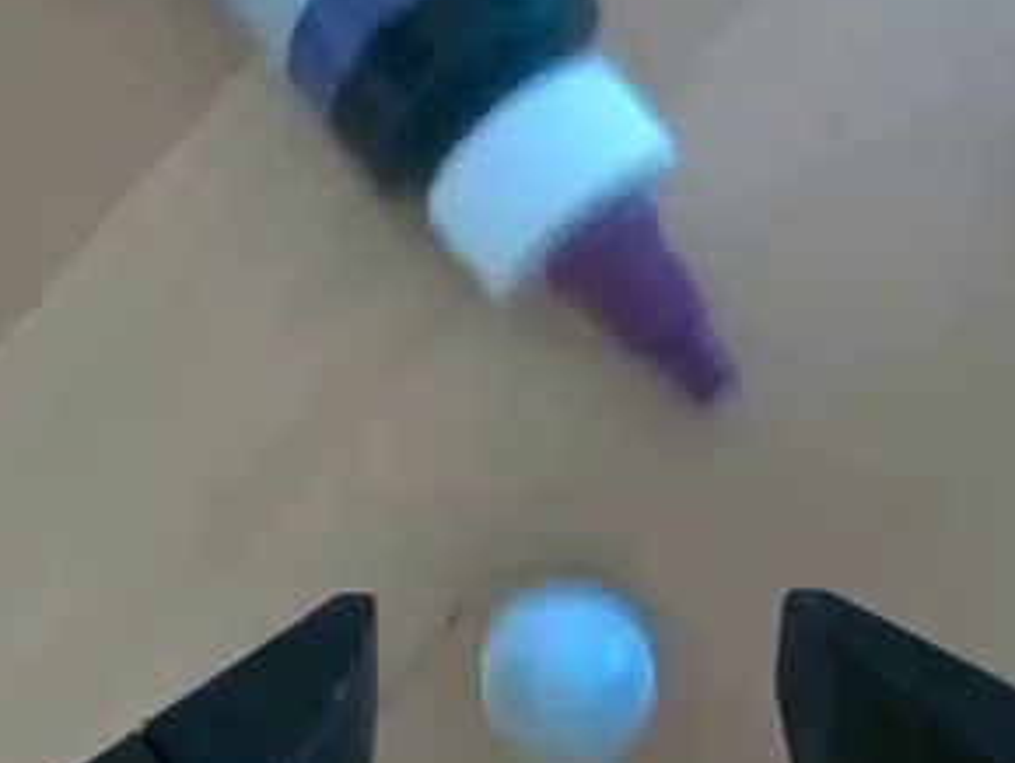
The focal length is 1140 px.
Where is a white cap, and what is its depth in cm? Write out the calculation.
Location: (568, 148)
Edges: (447, 244), (641, 95)
Size in the image = √((641 − 447)² + (244 − 95)²) = 245 px
Physical size ≈ 2.7 cm
Distance = focal length × physical size ÷ size in the image = 1140 × 2.7 ÷ 245 = 12.6 cm
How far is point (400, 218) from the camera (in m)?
0.155
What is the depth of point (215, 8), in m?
0.161
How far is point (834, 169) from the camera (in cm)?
14.9
